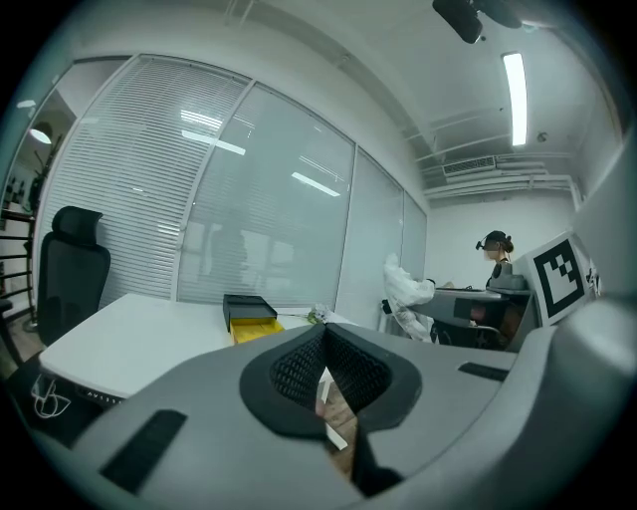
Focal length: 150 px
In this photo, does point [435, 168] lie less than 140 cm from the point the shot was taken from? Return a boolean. false
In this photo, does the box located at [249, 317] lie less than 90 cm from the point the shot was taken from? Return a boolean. true
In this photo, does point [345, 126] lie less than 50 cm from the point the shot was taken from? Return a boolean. false
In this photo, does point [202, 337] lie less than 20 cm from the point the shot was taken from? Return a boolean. false
